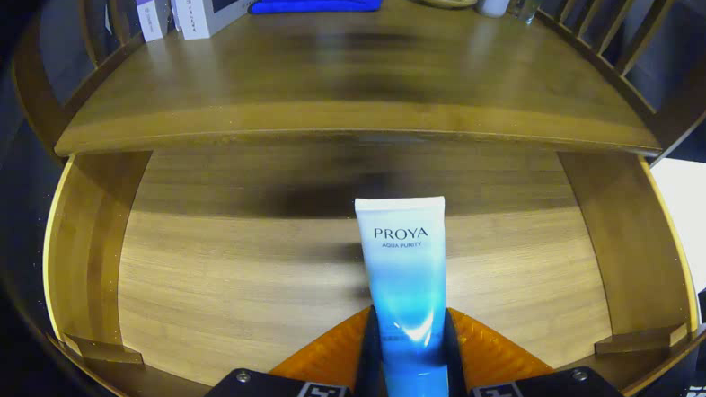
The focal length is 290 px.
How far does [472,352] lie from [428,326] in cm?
3.5

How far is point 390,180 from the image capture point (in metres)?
0.271

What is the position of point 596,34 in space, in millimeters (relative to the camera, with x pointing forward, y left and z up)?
(196, -268, 221)

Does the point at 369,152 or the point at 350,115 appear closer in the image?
the point at 350,115

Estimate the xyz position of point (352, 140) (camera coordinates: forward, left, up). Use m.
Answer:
(0.152, 0.001, 0.035)

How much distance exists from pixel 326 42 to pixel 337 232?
0.177 metres

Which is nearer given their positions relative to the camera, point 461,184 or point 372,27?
point 372,27

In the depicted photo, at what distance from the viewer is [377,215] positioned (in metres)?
0.116

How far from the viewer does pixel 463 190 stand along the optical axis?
0.877ft

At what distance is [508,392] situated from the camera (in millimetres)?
52

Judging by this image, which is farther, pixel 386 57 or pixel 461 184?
pixel 461 184

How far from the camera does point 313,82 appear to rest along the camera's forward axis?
17.1 cm

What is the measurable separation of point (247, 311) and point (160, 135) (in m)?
0.161

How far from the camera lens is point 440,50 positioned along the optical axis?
0.654ft

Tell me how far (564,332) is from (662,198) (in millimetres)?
168

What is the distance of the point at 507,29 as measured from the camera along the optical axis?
0.800 ft

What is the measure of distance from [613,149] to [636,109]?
9.7 centimetres

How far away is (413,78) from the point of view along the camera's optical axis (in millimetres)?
175

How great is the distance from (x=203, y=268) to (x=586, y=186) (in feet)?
1.265

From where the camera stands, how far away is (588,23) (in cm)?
20.2

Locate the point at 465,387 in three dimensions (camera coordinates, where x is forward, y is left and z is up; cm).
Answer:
(6.5, -2.9, -6.5)
